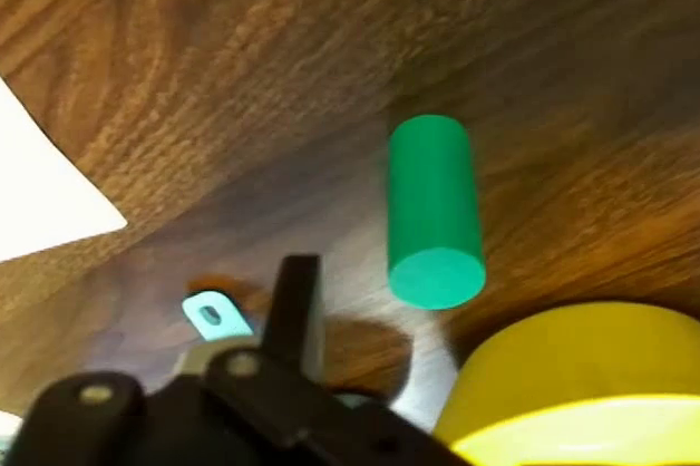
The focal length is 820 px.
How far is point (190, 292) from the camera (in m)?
0.341
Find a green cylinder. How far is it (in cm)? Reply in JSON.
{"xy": [436, 233], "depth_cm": 23.3}
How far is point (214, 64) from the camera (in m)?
0.257
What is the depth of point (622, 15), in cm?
24.3
